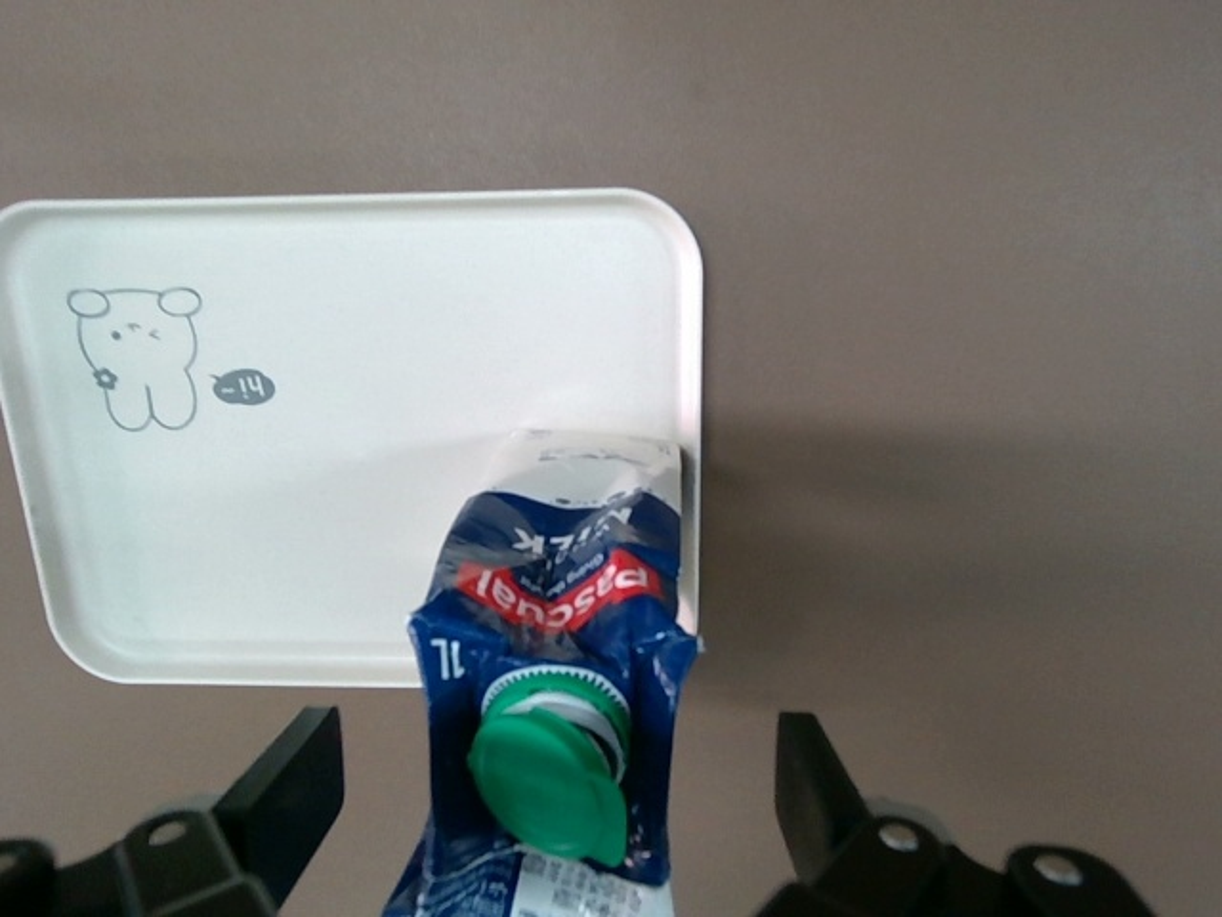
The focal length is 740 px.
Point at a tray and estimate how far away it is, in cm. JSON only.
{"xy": [344, 497], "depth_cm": 33.7}
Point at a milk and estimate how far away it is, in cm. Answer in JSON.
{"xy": [554, 595], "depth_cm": 16.7}
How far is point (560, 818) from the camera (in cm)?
13.9
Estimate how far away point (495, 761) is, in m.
0.139
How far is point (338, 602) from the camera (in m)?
0.350
